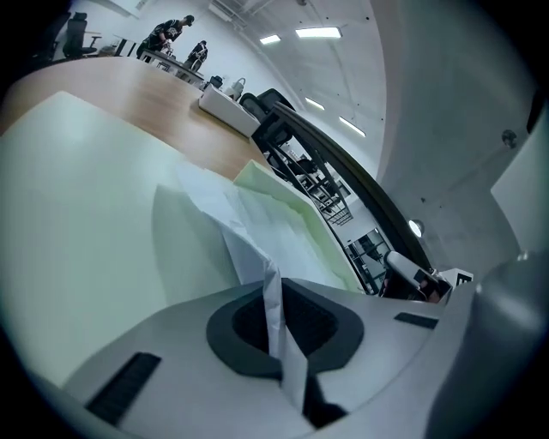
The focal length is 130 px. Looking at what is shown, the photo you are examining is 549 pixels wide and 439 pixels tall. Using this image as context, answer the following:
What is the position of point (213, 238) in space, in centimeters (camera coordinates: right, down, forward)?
(-6.7, 2.3, 13.1)

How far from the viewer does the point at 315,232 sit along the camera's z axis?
0.295 metres

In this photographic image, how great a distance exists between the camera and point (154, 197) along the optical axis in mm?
98

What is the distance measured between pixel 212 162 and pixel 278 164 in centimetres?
48.0

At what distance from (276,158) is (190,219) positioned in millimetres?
634

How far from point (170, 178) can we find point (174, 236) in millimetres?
75

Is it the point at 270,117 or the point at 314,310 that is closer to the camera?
the point at 314,310

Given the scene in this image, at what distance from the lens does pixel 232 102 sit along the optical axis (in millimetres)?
374

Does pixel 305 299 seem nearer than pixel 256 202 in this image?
Yes

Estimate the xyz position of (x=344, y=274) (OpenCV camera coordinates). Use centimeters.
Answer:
(14.8, 12.2, 24.6)

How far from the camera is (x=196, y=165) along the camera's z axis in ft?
0.601

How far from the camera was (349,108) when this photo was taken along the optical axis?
288.8 centimetres

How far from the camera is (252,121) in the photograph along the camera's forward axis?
46.9 cm

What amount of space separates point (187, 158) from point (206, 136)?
13.7 centimetres

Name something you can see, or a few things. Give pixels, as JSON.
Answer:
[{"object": "sheet", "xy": [250, 232]}]

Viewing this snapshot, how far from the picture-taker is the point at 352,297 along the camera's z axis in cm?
6.7

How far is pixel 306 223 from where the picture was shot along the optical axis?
30.9 cm

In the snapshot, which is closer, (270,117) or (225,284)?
(225,284)
